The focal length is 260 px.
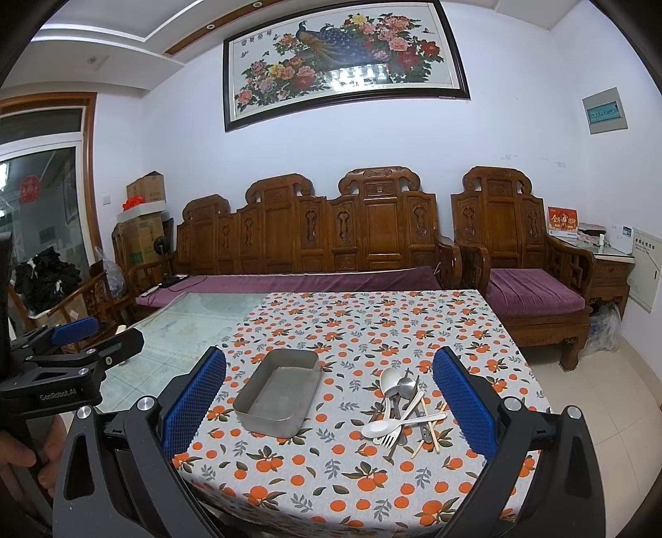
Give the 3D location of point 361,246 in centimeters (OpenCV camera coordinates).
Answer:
(20.2, -20.9, 159.2)

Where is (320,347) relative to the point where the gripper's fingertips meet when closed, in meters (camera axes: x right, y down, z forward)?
(-0.026, 0.144, 0.527)

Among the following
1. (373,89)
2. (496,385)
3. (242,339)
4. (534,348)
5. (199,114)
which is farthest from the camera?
(199,114)

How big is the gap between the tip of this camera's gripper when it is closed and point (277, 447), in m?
0.355

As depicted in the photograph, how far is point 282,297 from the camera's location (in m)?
1.008

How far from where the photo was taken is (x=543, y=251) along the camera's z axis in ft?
4.040

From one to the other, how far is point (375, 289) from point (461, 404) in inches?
47.53

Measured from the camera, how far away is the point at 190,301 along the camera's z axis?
1081 mm

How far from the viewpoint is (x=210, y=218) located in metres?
1.880

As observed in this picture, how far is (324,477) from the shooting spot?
0.301 m

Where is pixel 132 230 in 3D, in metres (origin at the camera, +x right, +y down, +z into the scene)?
(-1.695, -0.417, 1.683)

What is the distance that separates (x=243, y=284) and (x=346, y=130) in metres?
1.221

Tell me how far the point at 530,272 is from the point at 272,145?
6.345ft

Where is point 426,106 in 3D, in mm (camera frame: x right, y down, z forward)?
(627, -1118, 1292)

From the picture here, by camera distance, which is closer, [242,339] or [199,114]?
[242,339]

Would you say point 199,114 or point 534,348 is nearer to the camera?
point 534,348

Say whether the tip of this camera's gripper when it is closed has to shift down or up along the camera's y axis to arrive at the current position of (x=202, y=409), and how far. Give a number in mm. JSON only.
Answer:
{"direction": "down", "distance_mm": 19}

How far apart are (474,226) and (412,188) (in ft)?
1.512

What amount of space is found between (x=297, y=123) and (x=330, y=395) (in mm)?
1710

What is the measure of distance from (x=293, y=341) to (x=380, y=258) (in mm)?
1002

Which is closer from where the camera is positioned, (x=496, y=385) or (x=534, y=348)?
(x=496, y=385)

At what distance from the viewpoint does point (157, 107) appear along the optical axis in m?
1.703

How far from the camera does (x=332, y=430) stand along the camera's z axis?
39.4 cm

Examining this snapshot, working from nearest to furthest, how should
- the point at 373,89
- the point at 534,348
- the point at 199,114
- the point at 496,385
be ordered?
the point at 496,385 < the point at 534,348 < the point at 373,89 < the point at 199,114

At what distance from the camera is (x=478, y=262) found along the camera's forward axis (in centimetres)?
98.4

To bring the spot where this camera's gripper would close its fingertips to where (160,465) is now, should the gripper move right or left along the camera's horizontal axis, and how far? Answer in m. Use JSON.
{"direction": "left", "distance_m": 0.047}

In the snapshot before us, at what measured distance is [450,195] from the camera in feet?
4.671
